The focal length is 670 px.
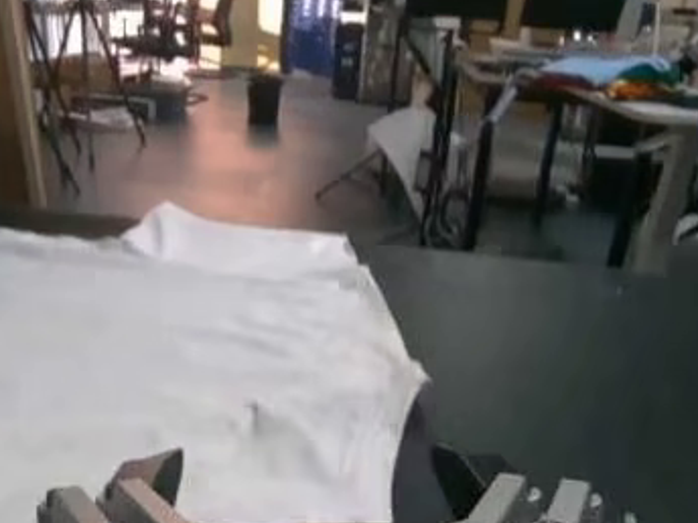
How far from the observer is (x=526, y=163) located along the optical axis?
410.6 cm

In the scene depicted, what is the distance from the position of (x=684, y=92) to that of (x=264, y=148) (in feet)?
10.503

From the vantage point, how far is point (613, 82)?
1.665 metres

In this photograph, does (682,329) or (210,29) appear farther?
(210,29)

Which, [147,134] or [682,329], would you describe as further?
[147,134]

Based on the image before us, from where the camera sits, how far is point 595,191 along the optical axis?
387.4 cm

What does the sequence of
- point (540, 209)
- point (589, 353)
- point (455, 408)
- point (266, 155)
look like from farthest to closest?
1. point (266, 155)
2. point (540, 209)
3. point (589, 353)
4. point (455, 408)

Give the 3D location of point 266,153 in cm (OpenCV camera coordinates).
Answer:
(-55.6, -71.3, 444.2)

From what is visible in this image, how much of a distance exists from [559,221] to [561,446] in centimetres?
326.6

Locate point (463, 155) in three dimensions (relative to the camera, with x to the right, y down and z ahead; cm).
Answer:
(56.8, -53.3, 350.6)

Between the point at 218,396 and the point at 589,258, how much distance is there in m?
2.867

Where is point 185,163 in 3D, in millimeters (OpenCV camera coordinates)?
(-1006, -598, 4038)

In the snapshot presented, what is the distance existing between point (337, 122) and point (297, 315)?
516.2 cm

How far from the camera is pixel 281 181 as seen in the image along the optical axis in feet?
12.664

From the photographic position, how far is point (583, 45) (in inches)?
146.11

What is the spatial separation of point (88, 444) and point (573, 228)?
3309 millimetres

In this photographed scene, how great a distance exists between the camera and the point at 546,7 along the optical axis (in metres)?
3.774

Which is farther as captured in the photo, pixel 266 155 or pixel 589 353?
pixel 266 155

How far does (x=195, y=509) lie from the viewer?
0.917 feet

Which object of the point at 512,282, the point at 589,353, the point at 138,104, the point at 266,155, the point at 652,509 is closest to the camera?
the point at 652,509

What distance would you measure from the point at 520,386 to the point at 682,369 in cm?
11.4

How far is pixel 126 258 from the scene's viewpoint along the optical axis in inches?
20.49

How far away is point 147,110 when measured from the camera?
16.932 feet
